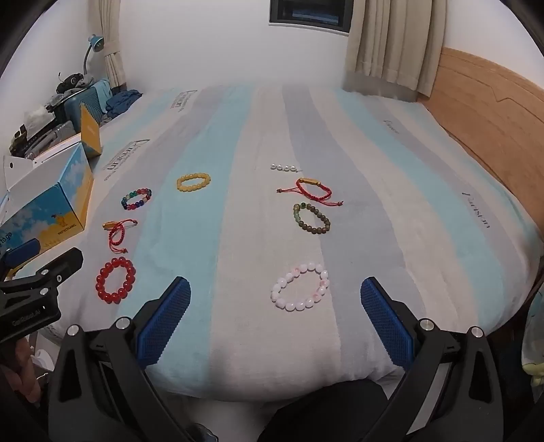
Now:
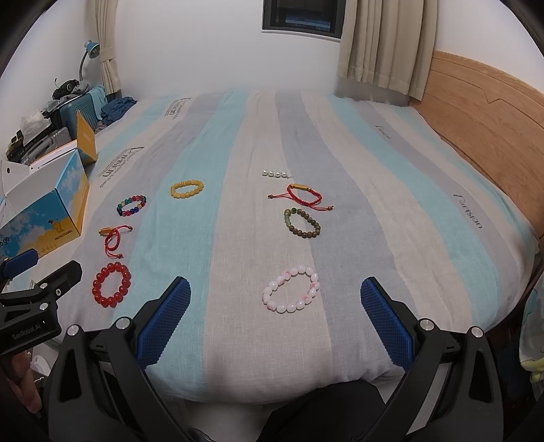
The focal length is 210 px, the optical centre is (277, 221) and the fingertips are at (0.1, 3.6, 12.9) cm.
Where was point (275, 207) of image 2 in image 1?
[283, 202]
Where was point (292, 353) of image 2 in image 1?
[300, 352]
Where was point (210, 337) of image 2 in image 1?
[217, 335]
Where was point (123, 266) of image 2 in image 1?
[127, 261]
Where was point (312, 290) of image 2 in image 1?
[321, 287]
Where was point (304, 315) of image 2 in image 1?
[313, 313]
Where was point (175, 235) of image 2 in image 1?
[181, 230]
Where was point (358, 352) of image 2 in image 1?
[365, 351]
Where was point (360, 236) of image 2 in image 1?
[369, 233]
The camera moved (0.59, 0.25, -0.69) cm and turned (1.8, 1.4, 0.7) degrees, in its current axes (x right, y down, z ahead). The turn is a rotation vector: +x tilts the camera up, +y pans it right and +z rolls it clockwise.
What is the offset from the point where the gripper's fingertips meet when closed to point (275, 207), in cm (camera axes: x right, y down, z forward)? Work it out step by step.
Same point in image 1: (283, 202)
Lens distortion: small
Corrected for the turn = (283, 202) rotated by (-1.8, -1.4, -0.7) degrees = (278, 209)
Shift in x = 278 - 275 = 3 px, too small to triangulate
Estimated depth ≈ 37.1 cm
Right of the camera ≈ -0.5 cm
Down from the camera ≈ -2.4 cm
From the fingertips = (right, down, depth) - fingertips = (-0.5, -2.4, 37.1) - (0.1, 3.6, 12.9) = (-0.6, -6.0, 24.2) cm
Between the fingers? no
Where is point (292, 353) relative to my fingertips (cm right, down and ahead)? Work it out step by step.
Same point in image 1: (300, 352)
Lens distortion: too large to triangulate
Estimated depth ≈ 20.2 cm
Right of the camera ≈ 1.6 cm
Down from the camera ≈ 14.8 cm
From the fingertips = (right, down, depth) - fingertips = (1.6, 14.8, 20.2) - (0.1, 3.6, 12.9) = (1.5, 11.2, 7.3) cm
Between the fingers? no
